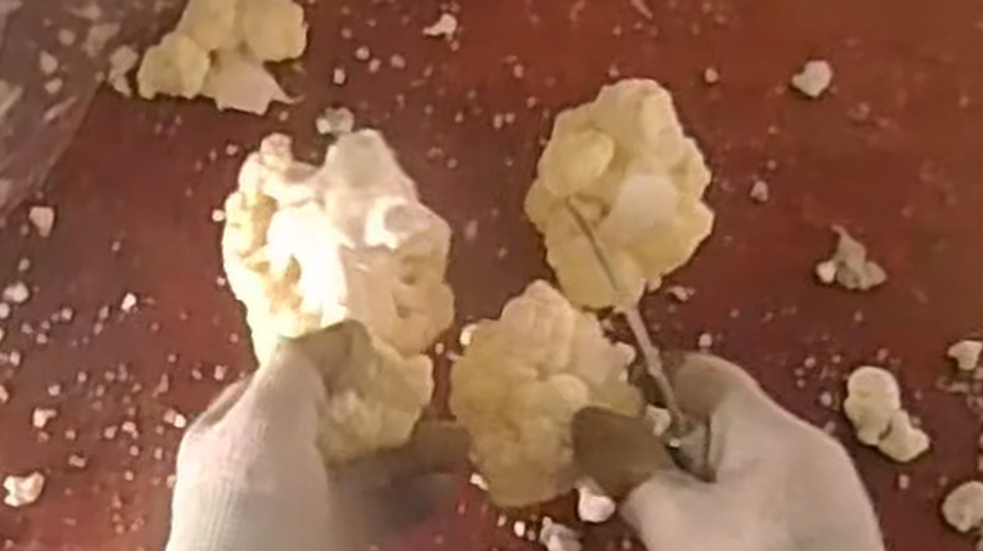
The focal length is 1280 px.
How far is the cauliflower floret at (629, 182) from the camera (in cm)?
50.3
